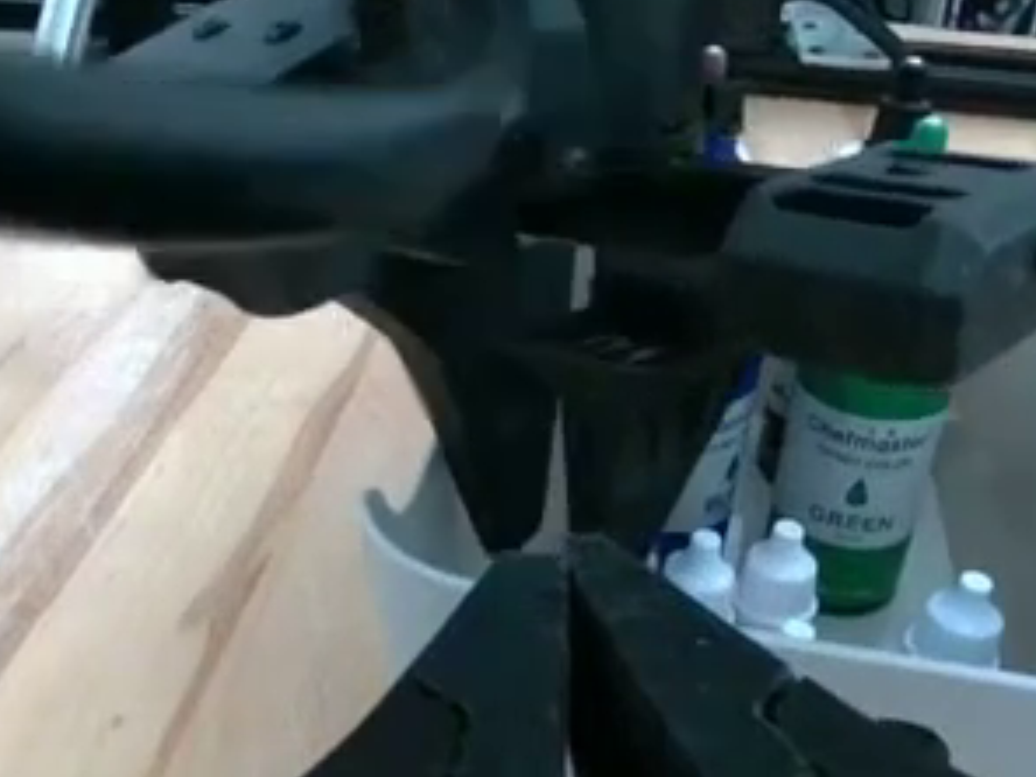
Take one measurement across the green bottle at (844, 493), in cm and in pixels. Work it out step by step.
Physical size ≈ 3.2 cm
Edge pixels: (779, 482), (920, 507)
Size in the image = √((920 - 779)² + (507 - 482)²) = 143 px
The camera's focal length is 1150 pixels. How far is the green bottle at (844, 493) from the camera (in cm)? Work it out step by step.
Distance = focal length × physical size / size in the image = 1150 × 3.2 / 143 = 25.7 cm
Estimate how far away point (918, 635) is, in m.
0.22
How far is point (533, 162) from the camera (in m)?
0.18
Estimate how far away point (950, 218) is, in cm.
14.1
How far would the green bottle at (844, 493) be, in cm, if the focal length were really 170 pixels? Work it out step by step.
Distance = focal length × physical size / size in the image = 170 × 3.2 / 143 = 3.8 cm
